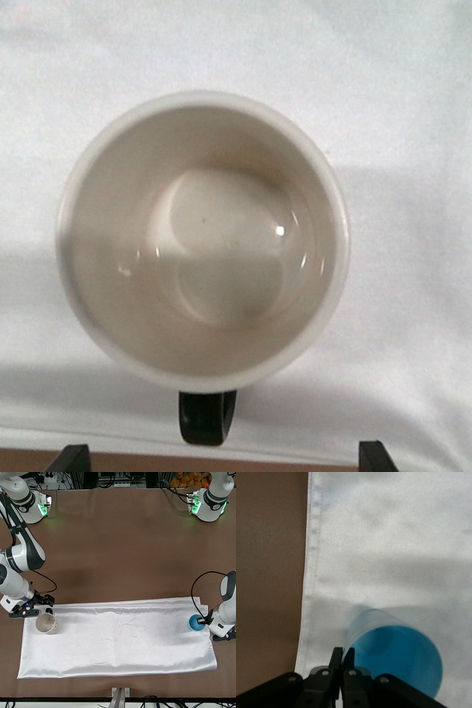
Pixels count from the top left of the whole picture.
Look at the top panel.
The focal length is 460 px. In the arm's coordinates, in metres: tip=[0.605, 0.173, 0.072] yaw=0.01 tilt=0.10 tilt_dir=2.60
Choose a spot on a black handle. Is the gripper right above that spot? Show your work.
Black handle: pixel (204, 416)
Where the gripper would land: (237, 415)
Error right in the image ≈ -0.010 m
Error up in the image ≈ 0.006 m
Image right, in the arm's axes = (cos(yaw), sin(yaw)) = (cos(0.01), sin(0.01)) = (1.000, 0.010)
Image up, in the arm's axes = (-sin(yaw), cos(yaw)) = (-0.010, 1.000)
Move = error right × image right + error up × image up = -0.010 × (1.000, 0.010) + 0.006 × (-0.010, 1.000) = (-0.010, 0.006) m
Target = tip + move = (0.605, 0.173) + (-0.010, 0.006) = (0.595, 0.179) m
Length of the move = √((-0.010)² + 0.006²) = 0.012 m
Lined up (within 0.02 m)? 0.012 < 0.02, so yes
